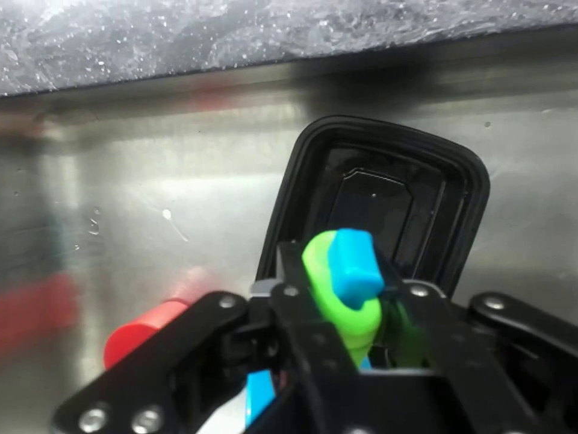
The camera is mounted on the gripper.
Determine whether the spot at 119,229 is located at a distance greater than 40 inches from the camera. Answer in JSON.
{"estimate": false}
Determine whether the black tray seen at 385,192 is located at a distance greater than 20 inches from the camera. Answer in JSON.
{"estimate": false}
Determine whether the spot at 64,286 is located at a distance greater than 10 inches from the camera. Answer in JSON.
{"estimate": true}
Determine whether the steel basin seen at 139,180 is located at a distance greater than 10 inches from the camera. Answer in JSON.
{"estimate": true}
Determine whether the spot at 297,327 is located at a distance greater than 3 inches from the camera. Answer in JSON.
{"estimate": true}
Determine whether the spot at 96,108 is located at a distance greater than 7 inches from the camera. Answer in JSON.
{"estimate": true}
